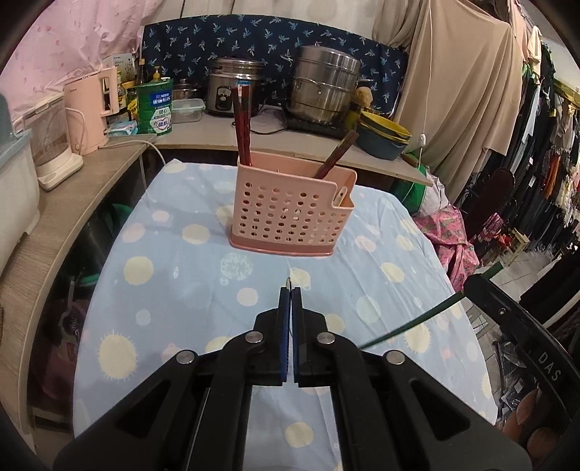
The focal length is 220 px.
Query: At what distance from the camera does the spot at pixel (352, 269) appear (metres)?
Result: 0.383 m, roughly.
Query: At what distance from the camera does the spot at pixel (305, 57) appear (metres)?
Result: 0.644 m, roughly.
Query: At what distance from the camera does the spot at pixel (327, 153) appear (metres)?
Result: 0.713 m, roughly.
